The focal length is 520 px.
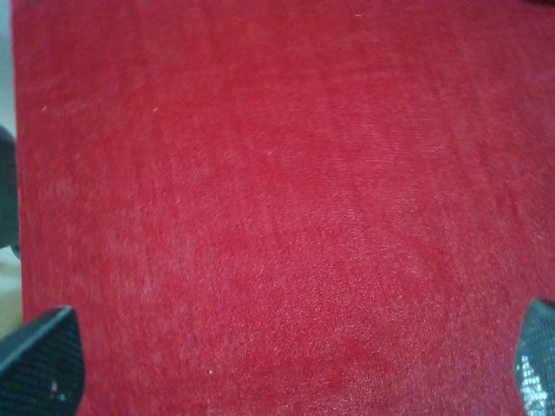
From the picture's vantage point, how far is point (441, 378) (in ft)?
1.170

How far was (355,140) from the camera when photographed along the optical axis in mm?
406

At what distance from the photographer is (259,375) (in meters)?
0.365

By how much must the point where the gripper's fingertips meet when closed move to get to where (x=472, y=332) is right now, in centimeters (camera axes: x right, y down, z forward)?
(3.8, -0.3, -0.7)

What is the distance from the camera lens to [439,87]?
16.24 inches

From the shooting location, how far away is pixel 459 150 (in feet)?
1.306

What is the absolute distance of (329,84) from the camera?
420 mm

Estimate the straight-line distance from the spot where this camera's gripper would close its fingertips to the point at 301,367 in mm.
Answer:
254

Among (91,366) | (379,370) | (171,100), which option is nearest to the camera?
(91,366)

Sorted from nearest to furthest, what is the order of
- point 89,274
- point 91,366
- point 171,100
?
point 91,366 < point 89,274 < point 171,100

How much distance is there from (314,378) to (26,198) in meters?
0.258

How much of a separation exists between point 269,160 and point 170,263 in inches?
4.26

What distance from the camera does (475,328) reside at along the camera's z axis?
114mm

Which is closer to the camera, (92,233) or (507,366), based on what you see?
(507,366)

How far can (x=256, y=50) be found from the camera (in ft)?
1.418

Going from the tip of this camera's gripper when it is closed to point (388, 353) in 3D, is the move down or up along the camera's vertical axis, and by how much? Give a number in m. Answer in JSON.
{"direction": "down", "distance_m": 0.067}

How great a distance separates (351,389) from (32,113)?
32.8 cm

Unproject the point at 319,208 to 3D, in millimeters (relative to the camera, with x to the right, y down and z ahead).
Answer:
(28, -2, 394)

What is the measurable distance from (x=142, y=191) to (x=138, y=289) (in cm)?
7.5

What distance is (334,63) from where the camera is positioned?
1.392 ft

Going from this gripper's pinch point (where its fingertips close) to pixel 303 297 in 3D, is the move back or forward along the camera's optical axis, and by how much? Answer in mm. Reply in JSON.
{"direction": "forward", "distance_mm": 254}

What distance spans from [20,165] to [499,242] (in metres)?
0.368

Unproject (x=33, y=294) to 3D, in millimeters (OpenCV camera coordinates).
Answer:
(-184, 61, 391)

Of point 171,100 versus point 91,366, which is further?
point 171,100

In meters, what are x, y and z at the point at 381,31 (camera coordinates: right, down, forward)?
(0.080, -0.146, 0.428)

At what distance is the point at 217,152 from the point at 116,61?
0.392 feet

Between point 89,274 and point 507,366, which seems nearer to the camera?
point 507,366
